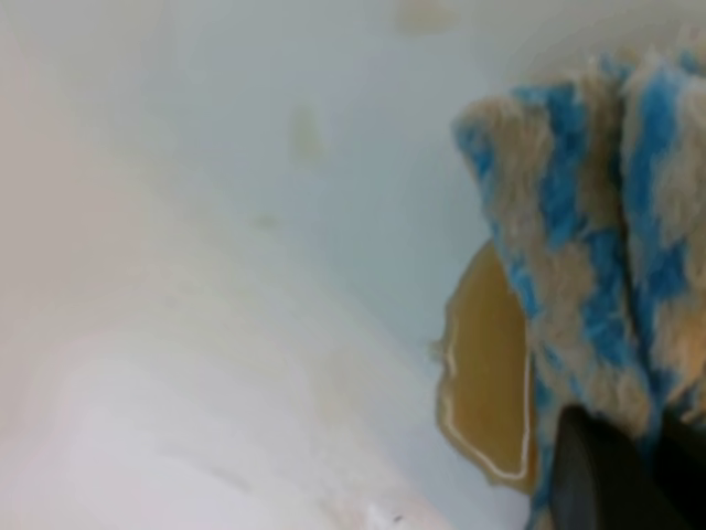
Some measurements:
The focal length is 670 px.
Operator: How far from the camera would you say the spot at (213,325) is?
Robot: 16.5 centimetres
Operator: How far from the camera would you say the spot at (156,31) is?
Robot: 15.7 centimetres
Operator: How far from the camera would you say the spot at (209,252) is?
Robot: 16.2 centimetres
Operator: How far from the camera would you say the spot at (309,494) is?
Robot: 16.4 centimetres
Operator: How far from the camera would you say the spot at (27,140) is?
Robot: 17.2 centimetres
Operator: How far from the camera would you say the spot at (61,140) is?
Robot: 17.0 centimetres
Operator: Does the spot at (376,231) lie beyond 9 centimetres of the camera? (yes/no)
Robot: yes
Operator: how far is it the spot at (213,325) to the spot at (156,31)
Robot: 7.0 centimetres
